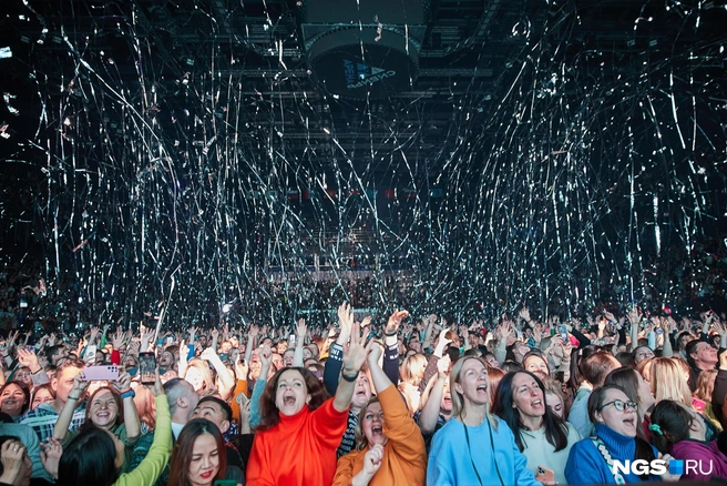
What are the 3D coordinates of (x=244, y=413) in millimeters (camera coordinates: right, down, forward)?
(-778, 1111, 3230)

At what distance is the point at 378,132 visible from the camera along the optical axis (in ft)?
38.5

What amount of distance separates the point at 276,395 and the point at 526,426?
1357mm

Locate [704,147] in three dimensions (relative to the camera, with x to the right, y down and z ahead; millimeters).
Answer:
(7425, -2089, 10781)

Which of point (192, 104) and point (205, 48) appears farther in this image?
point (192, 104)

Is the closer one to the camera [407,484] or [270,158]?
[407,484]

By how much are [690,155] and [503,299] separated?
6.77 metres

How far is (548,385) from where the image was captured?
342 centimetres

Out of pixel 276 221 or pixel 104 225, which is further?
pixel 276 221

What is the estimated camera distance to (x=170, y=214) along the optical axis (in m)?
16.1

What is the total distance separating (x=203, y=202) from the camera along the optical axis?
54.6ft

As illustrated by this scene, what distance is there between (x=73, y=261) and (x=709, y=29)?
15424 mm

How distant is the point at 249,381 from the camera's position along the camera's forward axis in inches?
190

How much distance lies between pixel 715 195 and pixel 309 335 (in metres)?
9.73

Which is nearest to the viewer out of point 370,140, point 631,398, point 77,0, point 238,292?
point 631,398

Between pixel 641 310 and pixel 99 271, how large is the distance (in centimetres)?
1489

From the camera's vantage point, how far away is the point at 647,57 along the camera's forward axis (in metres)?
8.02

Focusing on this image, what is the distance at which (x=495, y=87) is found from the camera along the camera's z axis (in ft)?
30.6

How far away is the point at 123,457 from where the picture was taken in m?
2.36

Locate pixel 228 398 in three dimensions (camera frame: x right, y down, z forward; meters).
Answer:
(-1.04, 1.21, 3.84)

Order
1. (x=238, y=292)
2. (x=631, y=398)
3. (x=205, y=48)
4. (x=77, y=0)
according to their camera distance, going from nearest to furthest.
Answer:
(x=631, y=398), (x=77, y=0), (x=205, y=48), (x=238, y=292)

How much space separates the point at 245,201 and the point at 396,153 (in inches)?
230

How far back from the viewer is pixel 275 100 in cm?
998
